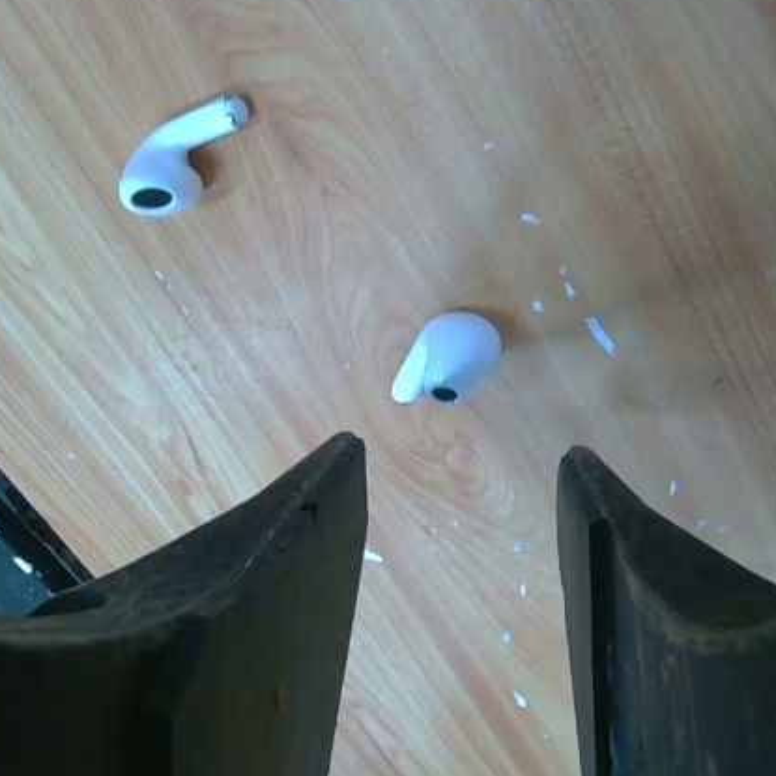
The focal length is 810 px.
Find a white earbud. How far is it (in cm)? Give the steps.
Pixel: (159, 182)
Endpoints: (142, 213), (214, 99)
Size in the image = √((214 − 142)² + (213 − 99)²) = 135 px
True size ≈ 2.6 cm
Distance from the camera = focal length × true size ÷ size in the image = 810 × 2.6 ÷ 135 = 15.6 cm
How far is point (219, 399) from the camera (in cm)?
20.3
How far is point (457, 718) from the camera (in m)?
0.245
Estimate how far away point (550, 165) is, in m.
0.140
